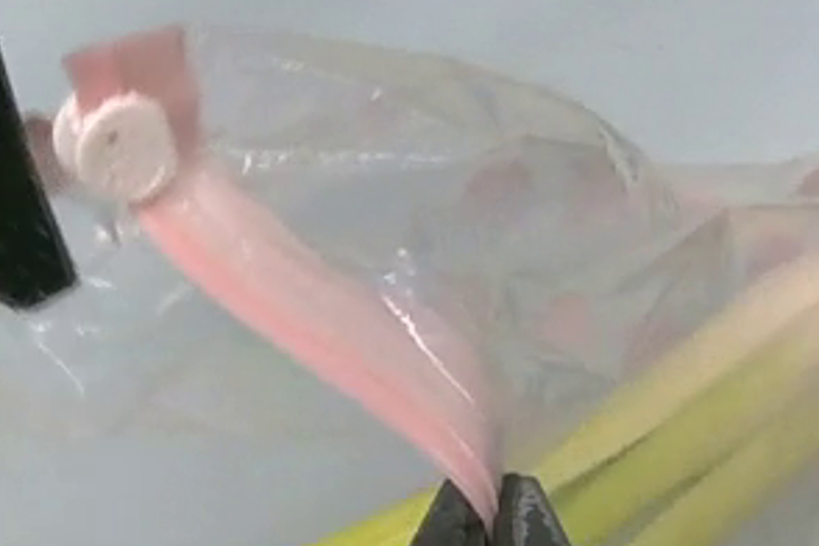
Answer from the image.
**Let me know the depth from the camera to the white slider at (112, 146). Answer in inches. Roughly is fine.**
The white slider at (112, 146) sits about 7 inches away.

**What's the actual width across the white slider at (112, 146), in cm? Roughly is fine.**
Close to 2 centimetres.

